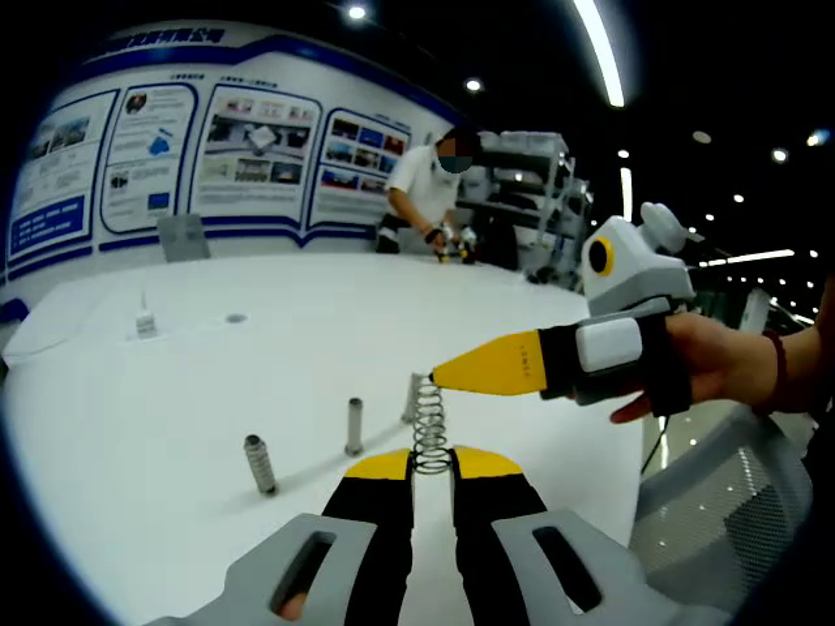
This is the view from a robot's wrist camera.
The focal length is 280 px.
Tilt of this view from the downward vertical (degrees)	71°
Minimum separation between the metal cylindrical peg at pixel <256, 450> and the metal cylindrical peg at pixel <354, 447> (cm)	7 cm
